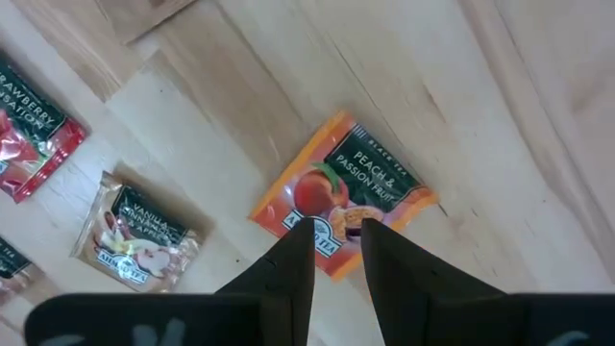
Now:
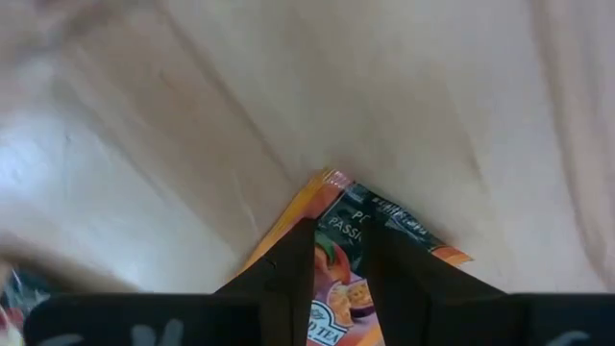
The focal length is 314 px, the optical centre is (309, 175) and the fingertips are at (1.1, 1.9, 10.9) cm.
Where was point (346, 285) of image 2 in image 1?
[344, 209]
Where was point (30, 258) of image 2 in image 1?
[134, 180]
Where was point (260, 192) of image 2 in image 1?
[283, 131]
